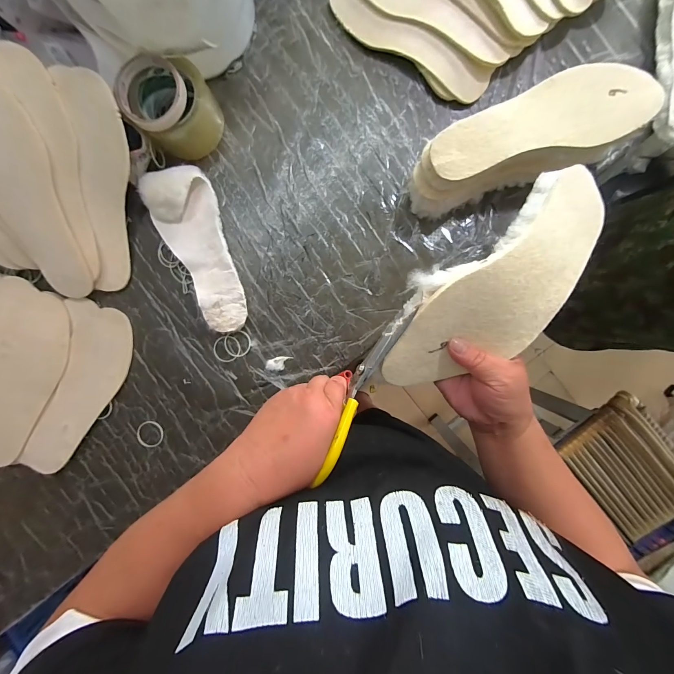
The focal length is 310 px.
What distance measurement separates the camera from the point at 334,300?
478 mm

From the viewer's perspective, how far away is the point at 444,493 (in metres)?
0.238

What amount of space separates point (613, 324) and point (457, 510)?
2.057 feet

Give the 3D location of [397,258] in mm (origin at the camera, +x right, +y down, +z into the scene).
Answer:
(92, -118, 469)

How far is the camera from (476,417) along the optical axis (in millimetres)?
296

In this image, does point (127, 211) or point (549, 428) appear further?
point (549, 428)

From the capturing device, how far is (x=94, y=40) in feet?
1.230

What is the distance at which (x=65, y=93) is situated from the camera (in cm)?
37.9

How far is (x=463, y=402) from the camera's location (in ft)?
0.978

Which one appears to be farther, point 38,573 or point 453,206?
point 38,573

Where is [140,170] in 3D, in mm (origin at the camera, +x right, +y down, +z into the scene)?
(-288, -243, 455)

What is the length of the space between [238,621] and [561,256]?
344mm

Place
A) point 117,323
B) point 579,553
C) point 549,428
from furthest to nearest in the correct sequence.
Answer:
point 549,428 → point 117,323 → point 579,553

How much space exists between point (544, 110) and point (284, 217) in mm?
352

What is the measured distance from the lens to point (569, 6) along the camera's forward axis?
39.8cm

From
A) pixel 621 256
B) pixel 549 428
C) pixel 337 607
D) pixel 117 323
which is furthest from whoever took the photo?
pixel 549 428

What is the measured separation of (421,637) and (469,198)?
1.538 ft

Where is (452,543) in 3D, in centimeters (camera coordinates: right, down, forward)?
(7.7, 13.7, 20.7)

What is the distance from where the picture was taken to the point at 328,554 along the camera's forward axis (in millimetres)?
205

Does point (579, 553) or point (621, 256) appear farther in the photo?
point (621, 256)

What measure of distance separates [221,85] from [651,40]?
60.2cm

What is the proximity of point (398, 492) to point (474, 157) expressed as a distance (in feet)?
1.247

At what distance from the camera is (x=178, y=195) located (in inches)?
17.07
